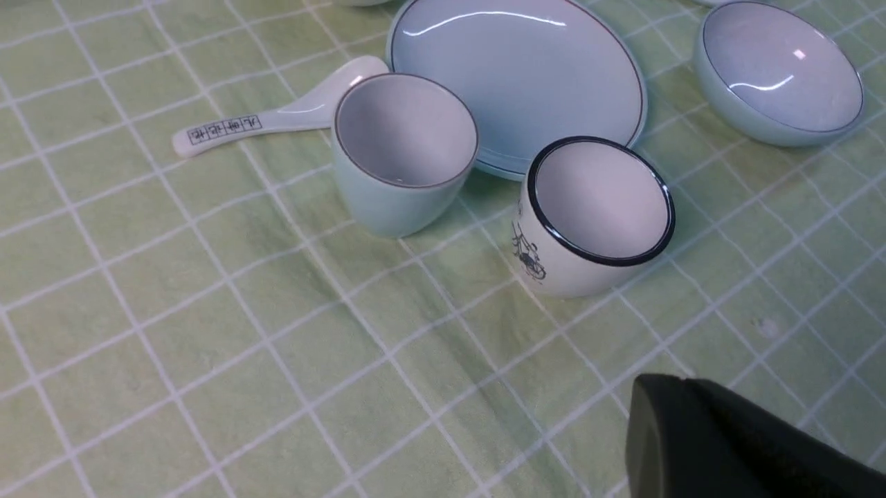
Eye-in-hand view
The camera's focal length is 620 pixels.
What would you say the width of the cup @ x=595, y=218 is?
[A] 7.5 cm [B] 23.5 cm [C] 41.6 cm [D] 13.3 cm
A
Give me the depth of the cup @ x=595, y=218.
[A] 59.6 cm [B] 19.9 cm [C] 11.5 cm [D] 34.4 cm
D
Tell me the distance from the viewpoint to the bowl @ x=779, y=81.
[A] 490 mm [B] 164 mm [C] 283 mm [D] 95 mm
A
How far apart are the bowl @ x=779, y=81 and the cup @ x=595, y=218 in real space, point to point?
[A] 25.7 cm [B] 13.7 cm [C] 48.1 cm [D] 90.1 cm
A
